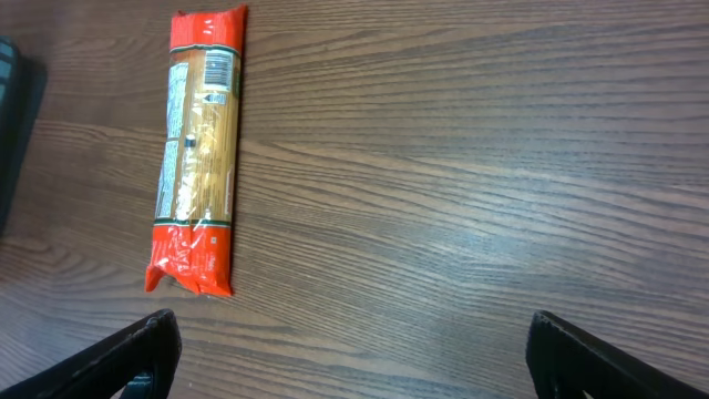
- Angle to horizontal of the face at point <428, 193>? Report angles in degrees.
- approximately 0°
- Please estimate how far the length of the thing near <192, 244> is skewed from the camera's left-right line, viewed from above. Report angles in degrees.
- approximately 88°
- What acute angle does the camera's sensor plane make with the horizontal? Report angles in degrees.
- approximately 23°
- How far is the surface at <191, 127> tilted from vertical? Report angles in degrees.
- approximately 61°
